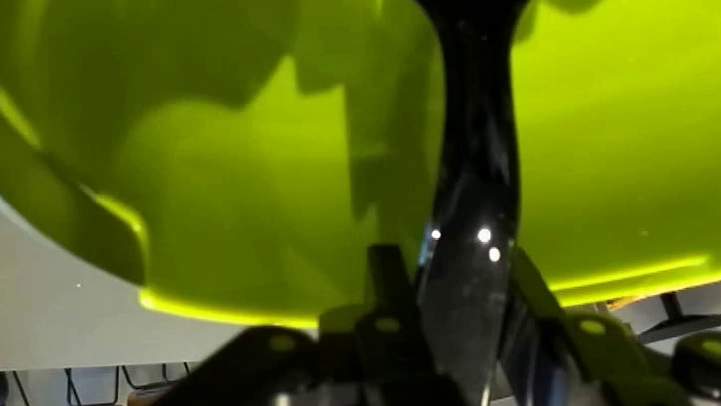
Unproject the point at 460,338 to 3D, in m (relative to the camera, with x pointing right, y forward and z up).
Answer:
(0.020, 0.146, -0.027)

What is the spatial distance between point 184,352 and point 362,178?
0.716 m

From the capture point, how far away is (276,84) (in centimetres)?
17.5

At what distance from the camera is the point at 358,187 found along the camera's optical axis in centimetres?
18.6

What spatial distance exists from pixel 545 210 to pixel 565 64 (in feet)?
0.126

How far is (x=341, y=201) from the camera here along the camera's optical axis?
185 millimetres

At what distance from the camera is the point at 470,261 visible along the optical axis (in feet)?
0.454

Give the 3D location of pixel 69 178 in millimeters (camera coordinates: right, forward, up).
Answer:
(-55, 135, 5)

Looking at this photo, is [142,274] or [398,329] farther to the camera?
[142,274]

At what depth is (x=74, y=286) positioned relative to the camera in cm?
45.9

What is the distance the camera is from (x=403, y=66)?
0.615 ft

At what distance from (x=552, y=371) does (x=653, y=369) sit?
1.6 centimetres

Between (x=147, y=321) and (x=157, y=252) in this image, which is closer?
(x=157, y=252)

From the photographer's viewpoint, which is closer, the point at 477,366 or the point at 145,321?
the point at 477,366

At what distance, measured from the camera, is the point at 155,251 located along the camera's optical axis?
0.507ft

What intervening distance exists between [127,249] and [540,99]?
4.46 inches

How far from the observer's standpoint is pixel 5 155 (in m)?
0.116
